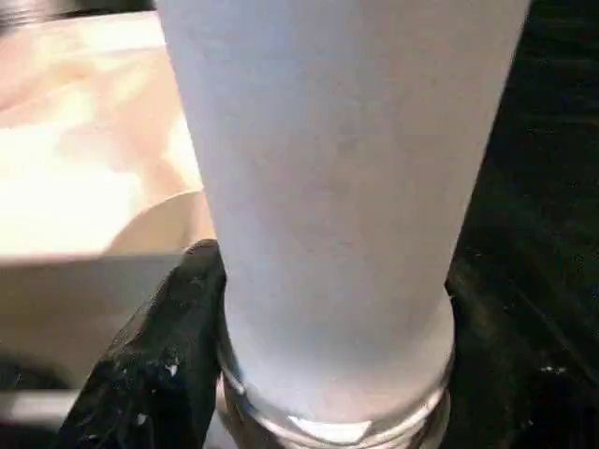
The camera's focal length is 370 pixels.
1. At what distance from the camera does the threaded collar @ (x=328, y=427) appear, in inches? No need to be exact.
3 inches
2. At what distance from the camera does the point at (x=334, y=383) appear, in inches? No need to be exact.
3 inches
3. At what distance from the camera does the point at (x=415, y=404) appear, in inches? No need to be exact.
3 inches
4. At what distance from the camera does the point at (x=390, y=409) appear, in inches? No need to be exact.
3 inches
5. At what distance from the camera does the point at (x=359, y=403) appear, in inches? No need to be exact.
3 inches
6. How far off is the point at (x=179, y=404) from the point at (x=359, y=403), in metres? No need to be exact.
0.03 metres
